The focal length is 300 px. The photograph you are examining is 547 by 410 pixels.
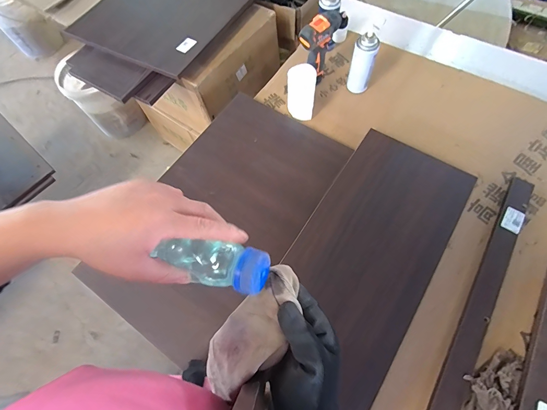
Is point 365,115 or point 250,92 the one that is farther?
point 250,92

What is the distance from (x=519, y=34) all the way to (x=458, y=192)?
2.120 m

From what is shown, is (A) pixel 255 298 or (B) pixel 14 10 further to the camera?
(B) pixel 14 10

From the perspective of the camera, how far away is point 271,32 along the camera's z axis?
1161mm

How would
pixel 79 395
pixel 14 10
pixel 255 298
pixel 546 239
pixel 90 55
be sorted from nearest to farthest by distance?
pixel 79 395
pixel 255 298
pixel 546 239
pixel 90 55
pixel 14 10

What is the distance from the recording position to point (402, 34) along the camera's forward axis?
1111 millimetres

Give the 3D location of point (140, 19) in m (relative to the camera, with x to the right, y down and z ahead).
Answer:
(-0.469, -0.652, 1.059)

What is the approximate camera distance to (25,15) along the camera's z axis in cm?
189.2

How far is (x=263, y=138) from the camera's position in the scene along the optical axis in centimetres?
87.7

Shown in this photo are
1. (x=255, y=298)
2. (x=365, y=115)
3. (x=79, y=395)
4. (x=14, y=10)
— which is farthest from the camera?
(x=14, y=10)

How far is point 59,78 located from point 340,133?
59.27 inches

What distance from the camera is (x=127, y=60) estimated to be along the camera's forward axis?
1.022 m

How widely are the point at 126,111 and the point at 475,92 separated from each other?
1.606m

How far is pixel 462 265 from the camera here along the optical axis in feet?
2.307

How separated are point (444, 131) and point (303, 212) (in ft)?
1.722

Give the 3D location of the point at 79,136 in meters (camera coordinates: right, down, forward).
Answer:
(-1.101, -0.386, 1.706)

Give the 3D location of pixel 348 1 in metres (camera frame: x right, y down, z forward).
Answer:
(0.288, -0.775, 1.149)

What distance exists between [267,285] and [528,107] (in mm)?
1061

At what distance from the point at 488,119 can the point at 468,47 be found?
368 mm

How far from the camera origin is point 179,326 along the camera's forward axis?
2.699 ft

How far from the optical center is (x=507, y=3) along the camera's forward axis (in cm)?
123.5

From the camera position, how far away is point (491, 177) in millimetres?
824

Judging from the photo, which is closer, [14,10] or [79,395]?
[79,395]
